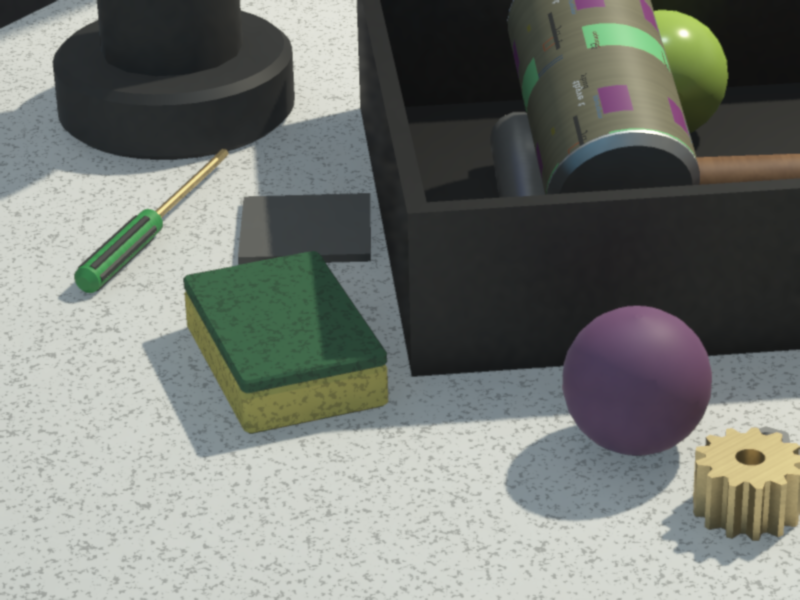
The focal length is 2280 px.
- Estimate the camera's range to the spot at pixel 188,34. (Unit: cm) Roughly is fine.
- 110 centimetres
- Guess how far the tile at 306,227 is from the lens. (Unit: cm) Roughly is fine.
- 103 centimetres
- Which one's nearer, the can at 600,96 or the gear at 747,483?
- the gear
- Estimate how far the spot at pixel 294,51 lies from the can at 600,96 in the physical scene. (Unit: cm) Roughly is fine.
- 29 centimetres
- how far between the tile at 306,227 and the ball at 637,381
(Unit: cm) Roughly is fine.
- 24 centimetres
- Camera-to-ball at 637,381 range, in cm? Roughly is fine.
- 84 centimetres
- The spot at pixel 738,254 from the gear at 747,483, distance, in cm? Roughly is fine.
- 13 centimetres
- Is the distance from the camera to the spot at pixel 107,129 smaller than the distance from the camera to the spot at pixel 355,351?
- no
